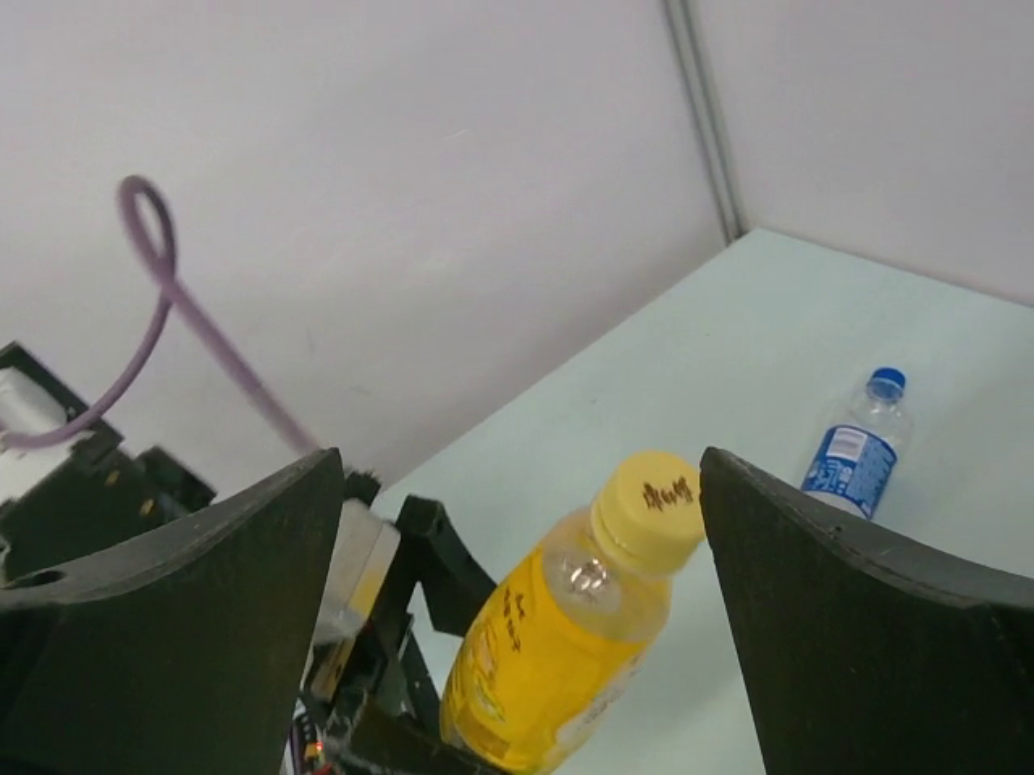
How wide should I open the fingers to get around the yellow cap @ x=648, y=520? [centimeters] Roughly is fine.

Approximately 3 centimeters

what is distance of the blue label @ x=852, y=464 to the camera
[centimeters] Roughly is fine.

Approximately 53 centimeters

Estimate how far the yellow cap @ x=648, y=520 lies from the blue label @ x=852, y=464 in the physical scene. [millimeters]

Approximately 442 millimeters

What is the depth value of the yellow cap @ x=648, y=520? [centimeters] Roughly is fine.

Approximately 16 centimeters

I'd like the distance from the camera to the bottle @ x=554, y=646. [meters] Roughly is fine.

Approximately 0.19 meters

